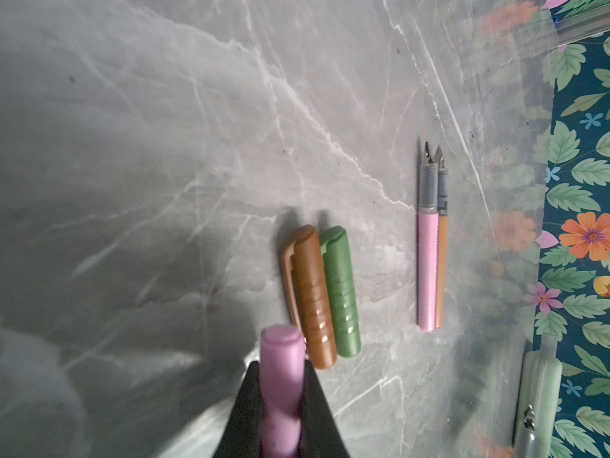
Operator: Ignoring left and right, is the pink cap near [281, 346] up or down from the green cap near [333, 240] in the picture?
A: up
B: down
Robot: B
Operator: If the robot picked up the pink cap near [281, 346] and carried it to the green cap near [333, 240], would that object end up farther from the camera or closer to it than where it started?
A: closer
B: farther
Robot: B
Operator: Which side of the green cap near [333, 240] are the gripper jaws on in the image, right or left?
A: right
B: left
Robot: B
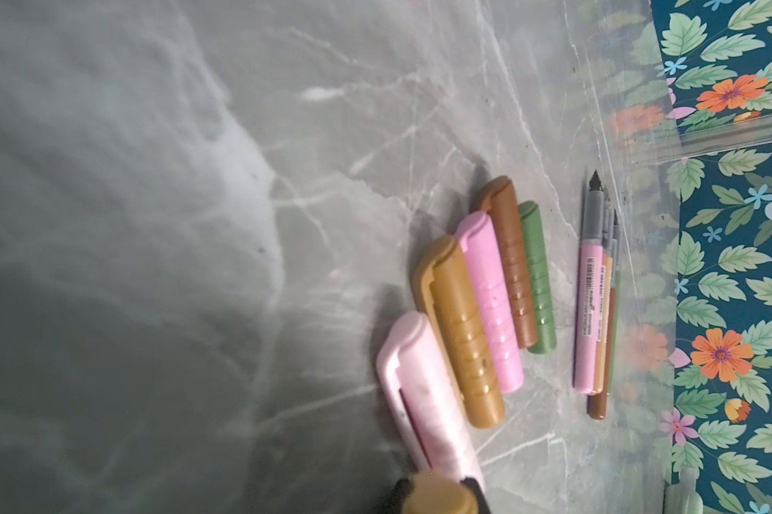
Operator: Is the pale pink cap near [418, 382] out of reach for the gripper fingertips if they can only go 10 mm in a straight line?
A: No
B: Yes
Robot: B
